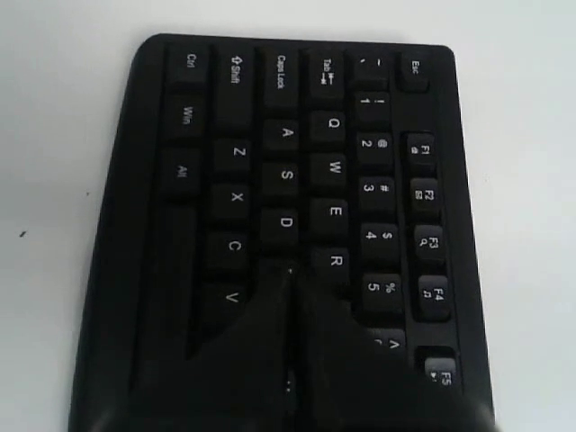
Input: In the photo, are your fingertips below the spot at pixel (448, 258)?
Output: Yes.
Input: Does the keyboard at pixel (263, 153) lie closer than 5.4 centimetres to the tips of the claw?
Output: No.
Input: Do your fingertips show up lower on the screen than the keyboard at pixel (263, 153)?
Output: Yes.
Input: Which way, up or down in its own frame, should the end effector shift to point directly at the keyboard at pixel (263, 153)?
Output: Up.
